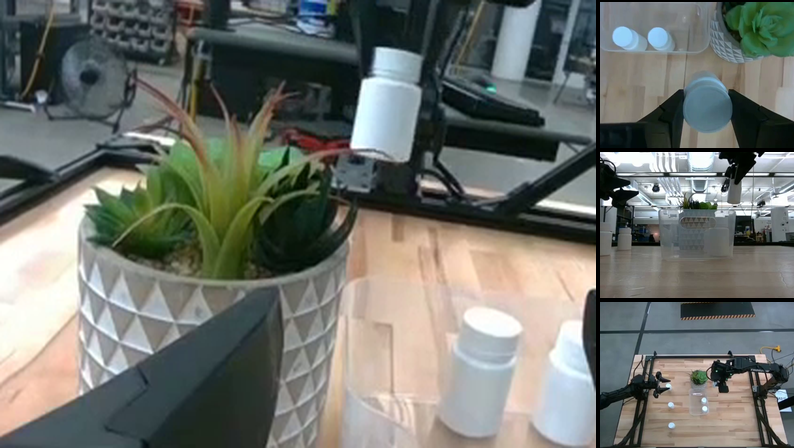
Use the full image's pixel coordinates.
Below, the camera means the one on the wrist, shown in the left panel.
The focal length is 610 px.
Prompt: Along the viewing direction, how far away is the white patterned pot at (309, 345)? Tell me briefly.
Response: The camera is separated from the white patterned pot at (309, 345) by 30.4 cm.

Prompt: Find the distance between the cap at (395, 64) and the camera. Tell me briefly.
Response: Looking through the camera, the cap at (395, 64) is about 38.1 cm away.

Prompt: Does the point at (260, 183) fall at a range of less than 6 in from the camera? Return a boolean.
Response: false

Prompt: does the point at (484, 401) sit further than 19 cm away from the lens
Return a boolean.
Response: true

